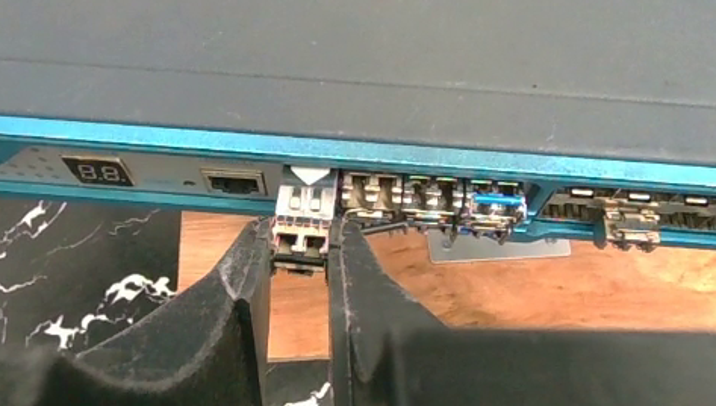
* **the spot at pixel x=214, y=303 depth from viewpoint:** 0.094 metres
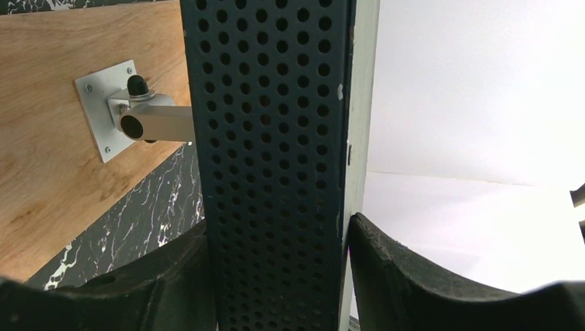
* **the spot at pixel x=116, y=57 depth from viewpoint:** 0.404 metres
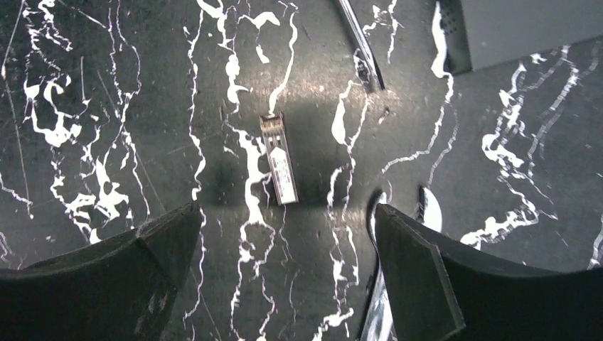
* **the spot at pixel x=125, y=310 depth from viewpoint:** 0.085 metres
